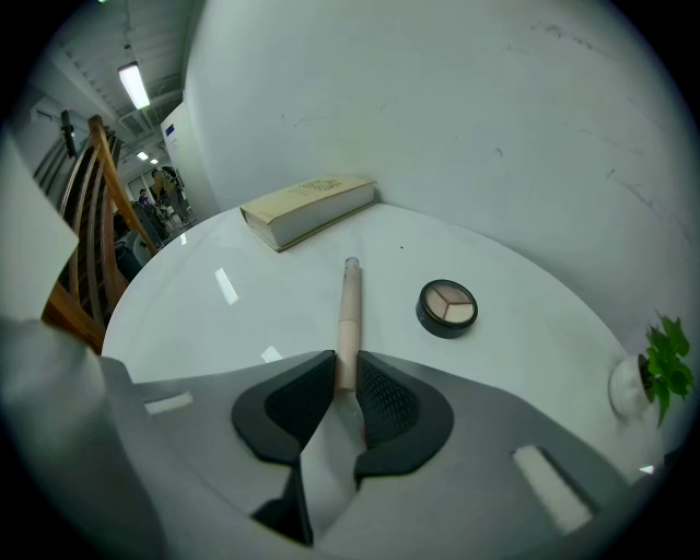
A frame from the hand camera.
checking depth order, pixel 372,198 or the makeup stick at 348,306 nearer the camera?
the makeup stick at 348,306
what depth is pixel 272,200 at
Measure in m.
0.251m
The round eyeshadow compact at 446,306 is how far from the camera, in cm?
12.3cm
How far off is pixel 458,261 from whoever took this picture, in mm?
183mm
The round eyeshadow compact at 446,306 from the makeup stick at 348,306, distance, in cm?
8.1cm
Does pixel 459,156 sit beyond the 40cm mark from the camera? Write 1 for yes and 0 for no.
0
